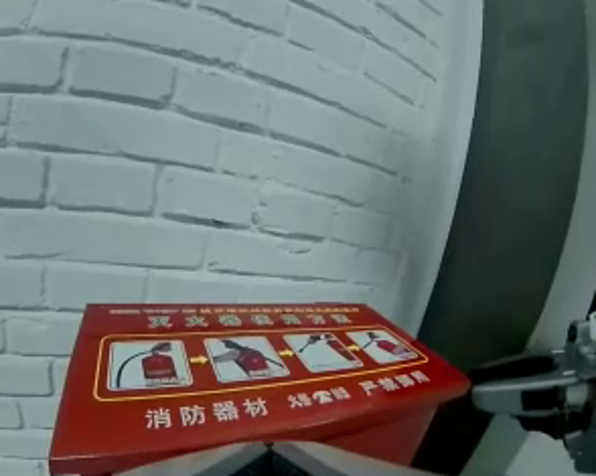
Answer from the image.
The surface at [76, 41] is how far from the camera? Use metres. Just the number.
0.254

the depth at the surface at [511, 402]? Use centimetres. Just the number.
22.4

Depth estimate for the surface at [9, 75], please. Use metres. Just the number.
0.224

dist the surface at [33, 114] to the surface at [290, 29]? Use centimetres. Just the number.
32.1

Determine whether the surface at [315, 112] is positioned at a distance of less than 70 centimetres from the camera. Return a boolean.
True

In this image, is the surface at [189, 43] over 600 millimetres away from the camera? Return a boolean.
False

